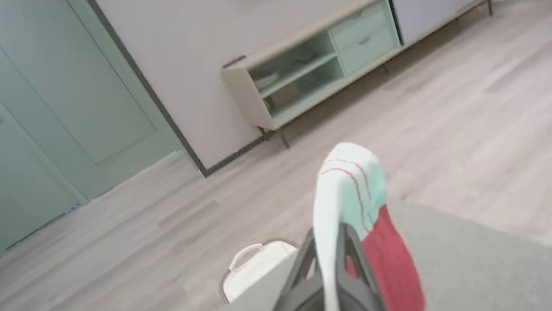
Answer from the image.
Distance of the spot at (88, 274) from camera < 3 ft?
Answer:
no
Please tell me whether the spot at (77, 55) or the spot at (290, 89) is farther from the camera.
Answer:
the spot at (77, 55)
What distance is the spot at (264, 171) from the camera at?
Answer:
about 6.4 ft
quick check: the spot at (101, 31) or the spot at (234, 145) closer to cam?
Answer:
the spot at (234, 145)
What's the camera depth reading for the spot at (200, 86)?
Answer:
about 7.2 ft
